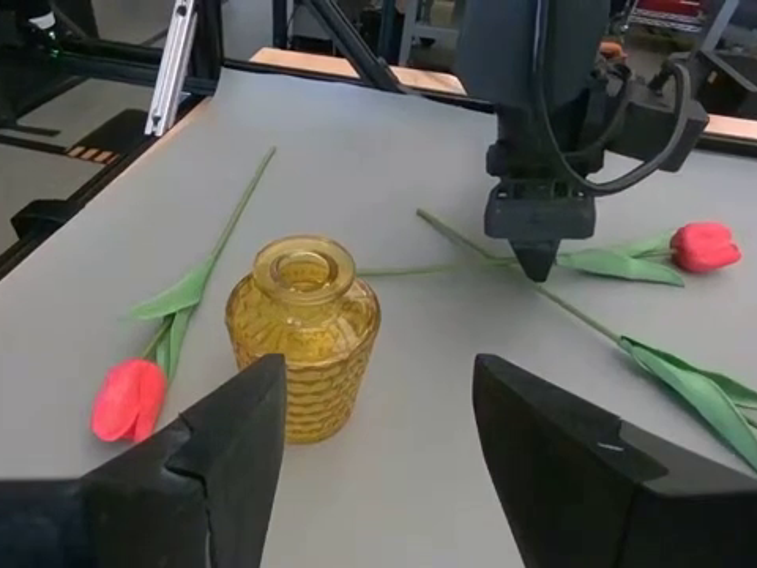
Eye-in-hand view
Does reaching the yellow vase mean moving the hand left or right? Left.
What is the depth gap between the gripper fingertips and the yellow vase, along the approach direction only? 10.3cm.
